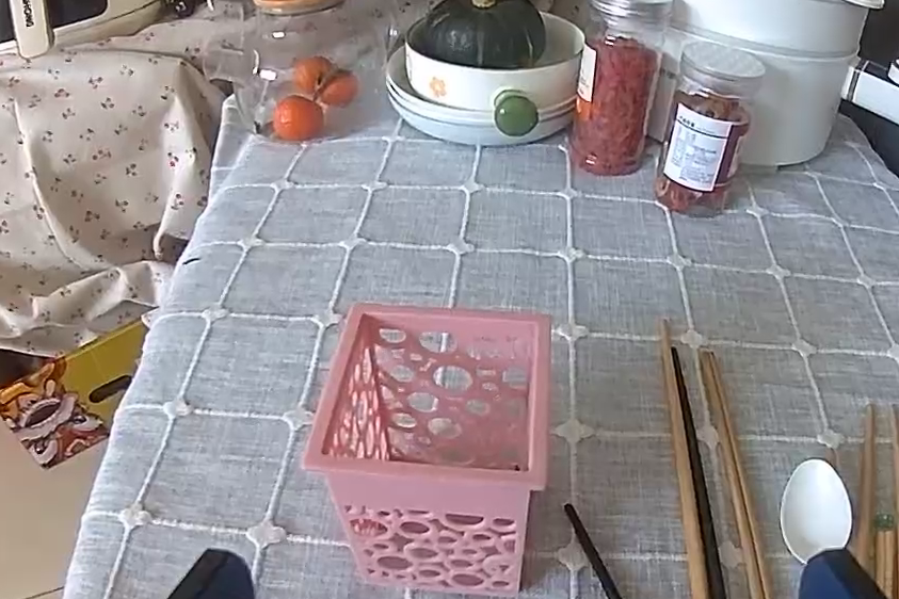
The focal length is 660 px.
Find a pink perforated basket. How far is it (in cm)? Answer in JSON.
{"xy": [431, 416], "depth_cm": 28.4}
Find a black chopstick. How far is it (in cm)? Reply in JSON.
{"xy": [703, 502], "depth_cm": 30.3}
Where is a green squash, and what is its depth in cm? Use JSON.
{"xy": [490, 26], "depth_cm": 45.9}
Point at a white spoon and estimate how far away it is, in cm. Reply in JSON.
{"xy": [816, 517], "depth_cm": 29.2}
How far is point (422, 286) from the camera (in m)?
0.398
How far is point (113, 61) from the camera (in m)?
0.471
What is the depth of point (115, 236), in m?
0.577
